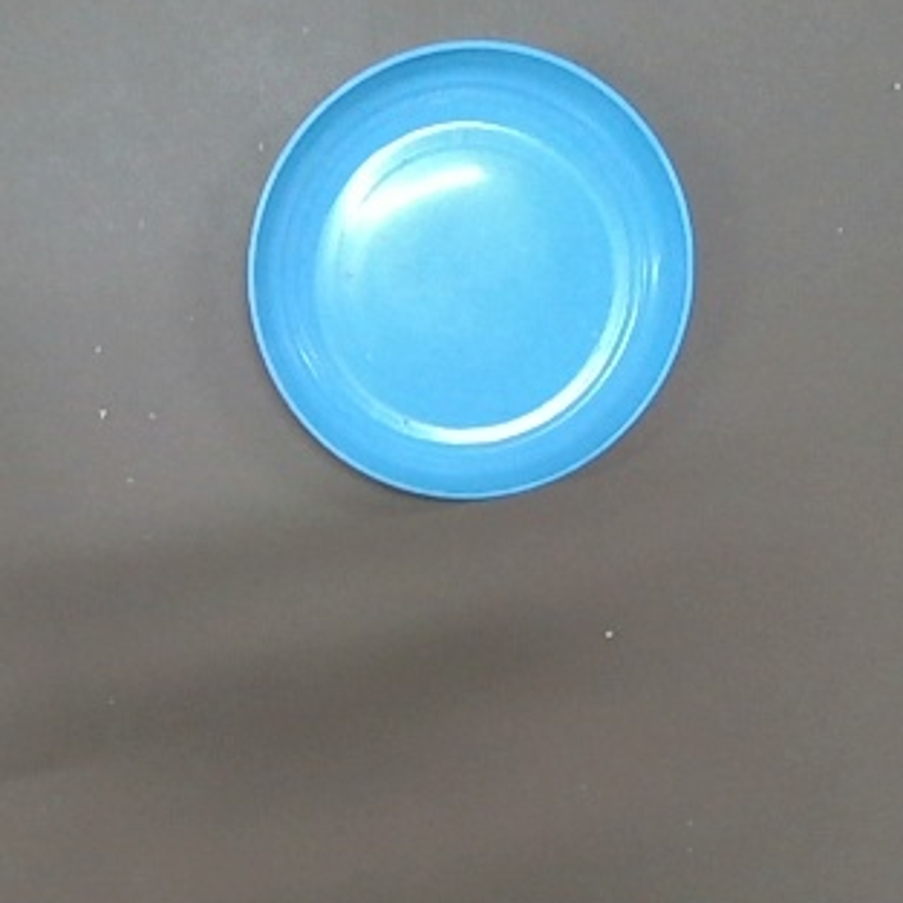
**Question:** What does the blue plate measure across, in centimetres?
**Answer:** 19.8cm

